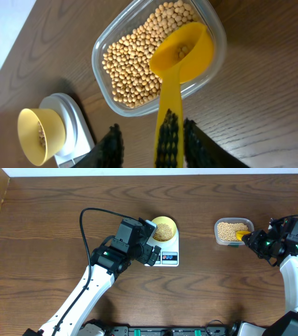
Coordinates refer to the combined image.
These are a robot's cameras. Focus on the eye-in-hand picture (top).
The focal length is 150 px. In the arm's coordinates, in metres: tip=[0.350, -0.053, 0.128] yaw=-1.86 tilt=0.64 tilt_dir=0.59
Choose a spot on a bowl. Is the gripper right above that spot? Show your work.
Bowl: at (32, 135)
Spot straight below the gripper: (196, 105)
Error right in the image ~ -0.357 m
Error up in the image ~ -0.098 m
Image right, in the arm's axes = (cos(yaw), sin(yaw)) = (cos(-1.86), sin(-1.86)) = (-0.285, -0.958)
Image up, in the arm's axes = (-sin(yaw), cos(yaw)) = (0.958, -0.285)
Move = error right * image right + error up * image up = -0.357 * (-0.285, -0.958) + (-0.098) * (0.958, -0.285) = (0.008, 0.370) m
Target = tip + move = (0.350, -0.053) + (0.008, 0.370) = (0.358, 0.317) m
Distance to move = sqrt(0.008**2 + 0.370**2) = 0.370 m
Lined up (within 0.02 m)? 0.370 >= 0.02, so no
